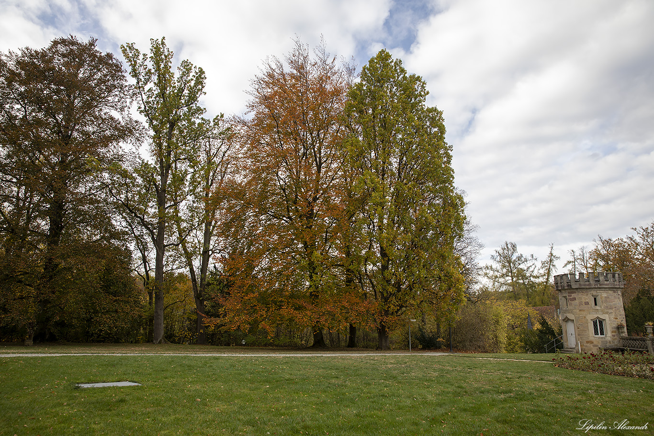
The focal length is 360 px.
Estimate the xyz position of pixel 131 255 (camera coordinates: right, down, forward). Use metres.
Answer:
(-12.37, 2.40, 22.86)

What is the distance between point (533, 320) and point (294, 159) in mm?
30541

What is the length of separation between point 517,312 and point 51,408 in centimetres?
3614

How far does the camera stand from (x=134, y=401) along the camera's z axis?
20.3 ft

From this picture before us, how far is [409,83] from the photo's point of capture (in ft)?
72.6

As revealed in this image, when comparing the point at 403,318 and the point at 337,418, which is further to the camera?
the point at 403,318

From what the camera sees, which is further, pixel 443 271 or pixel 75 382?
pixel 443 271

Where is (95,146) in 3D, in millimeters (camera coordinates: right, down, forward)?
(-12482, -3855, 19484)

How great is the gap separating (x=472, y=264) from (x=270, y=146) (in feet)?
67.0

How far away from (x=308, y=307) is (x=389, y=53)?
16263 mm

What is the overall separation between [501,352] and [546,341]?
15.0ft

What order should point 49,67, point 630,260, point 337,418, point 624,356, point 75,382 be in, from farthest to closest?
point 630,260
point 49,67
point 624,356
point 75,382
point 337,418

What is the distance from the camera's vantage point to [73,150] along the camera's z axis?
18.1 meters

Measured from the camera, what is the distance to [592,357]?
1287 cm

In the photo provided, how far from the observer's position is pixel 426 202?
72.6ft

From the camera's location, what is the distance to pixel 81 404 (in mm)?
5820

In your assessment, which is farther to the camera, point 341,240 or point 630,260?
point 630,260

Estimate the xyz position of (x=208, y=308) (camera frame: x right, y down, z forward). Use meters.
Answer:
(-8.47, 6.44, 25.66)

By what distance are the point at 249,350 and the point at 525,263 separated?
3633 centimetres

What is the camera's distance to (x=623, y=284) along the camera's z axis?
65.2ft

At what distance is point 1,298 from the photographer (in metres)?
15.4

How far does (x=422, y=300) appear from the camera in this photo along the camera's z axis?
19844 mm

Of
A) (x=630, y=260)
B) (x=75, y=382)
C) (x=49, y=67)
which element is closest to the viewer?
(x=75, y=382)
